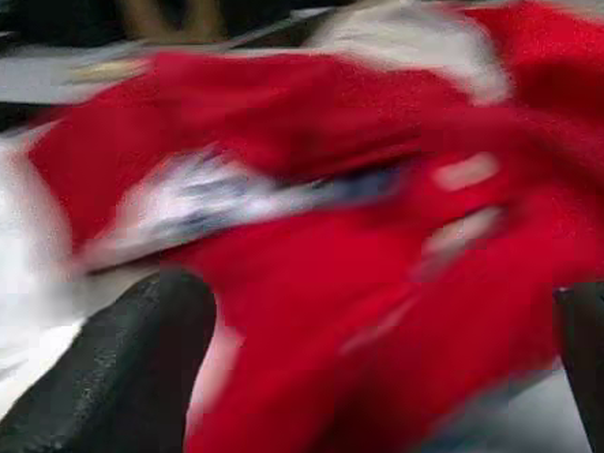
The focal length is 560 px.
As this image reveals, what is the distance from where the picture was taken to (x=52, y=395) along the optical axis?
6.3cm

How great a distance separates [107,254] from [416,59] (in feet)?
0.83

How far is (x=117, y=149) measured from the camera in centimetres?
35.3

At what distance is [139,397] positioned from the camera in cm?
6.9

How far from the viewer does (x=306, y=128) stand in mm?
288

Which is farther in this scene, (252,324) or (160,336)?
(252,324)

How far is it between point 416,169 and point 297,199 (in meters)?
0.06

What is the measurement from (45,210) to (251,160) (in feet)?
0.48

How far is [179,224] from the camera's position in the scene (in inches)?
11.32

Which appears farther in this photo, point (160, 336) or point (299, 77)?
point (299, 77)

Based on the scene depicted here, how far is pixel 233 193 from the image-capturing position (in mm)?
281

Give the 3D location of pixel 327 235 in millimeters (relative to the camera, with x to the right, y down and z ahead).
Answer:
(11, 4, 229)

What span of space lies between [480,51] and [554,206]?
25.9 centimetres

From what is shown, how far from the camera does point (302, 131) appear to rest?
0.29m

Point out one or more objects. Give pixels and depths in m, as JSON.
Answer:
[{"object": "red garment", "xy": [417, 246], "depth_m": 0.201}]

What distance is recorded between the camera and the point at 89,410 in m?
0.06

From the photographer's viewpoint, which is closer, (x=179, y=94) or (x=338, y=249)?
(x=338, y=249)

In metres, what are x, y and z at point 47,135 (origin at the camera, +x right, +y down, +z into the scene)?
(-0.174, -0.061, 0.396)
